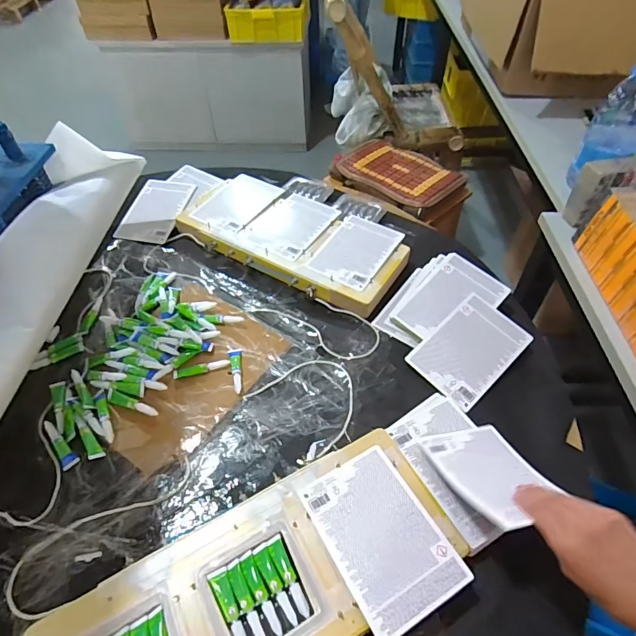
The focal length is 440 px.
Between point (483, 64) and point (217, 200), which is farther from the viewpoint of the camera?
point (483, 64)

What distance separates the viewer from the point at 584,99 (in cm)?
118.2

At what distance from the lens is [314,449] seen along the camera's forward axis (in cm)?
57.3

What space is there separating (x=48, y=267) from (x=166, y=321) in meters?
0.179

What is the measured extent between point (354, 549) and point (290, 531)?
0.072m

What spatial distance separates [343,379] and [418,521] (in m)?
0.226

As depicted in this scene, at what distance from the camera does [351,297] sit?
0.705 m

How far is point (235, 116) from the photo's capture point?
2.398 meters

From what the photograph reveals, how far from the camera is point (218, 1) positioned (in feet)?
6.540

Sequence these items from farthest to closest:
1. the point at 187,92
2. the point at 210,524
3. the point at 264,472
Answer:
the point at 187,92 → the point at 264,472 → the point at 210,524

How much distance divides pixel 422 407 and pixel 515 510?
0.655 feet

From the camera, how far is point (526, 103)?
1.242 m

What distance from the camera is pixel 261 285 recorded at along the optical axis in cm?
77.8

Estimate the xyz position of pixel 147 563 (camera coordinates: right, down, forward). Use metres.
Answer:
(-0.179, 0.259, 0.459)

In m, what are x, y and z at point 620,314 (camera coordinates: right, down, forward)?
(0.488, -0.006, 0.702)

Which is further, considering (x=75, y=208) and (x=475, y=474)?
(x=75, y=208)

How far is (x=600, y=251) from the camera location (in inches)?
30.05

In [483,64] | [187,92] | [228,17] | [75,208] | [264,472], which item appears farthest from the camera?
[187,92]

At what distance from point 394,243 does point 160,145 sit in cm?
227.0

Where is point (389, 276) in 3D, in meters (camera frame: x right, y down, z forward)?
(0.121, -0.070, 0.742)

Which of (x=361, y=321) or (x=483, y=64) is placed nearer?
(x=361, y=321)

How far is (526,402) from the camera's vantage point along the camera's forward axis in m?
0.619

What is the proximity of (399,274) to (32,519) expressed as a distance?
631 millimetres
